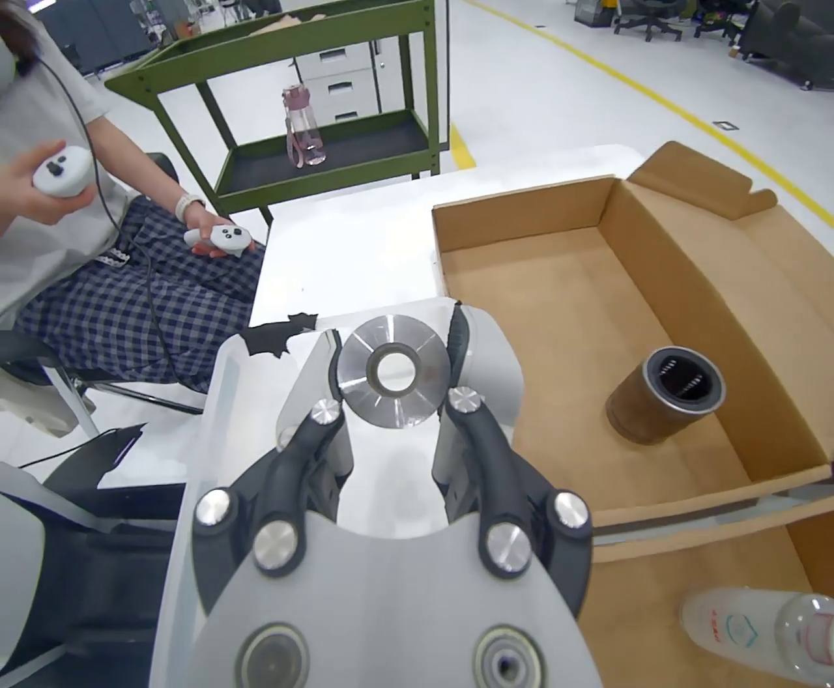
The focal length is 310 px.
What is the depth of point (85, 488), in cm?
52.0
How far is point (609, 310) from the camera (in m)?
0.314
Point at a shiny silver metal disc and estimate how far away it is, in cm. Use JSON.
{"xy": [394, 407], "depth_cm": 10.1}
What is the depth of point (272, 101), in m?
2.623
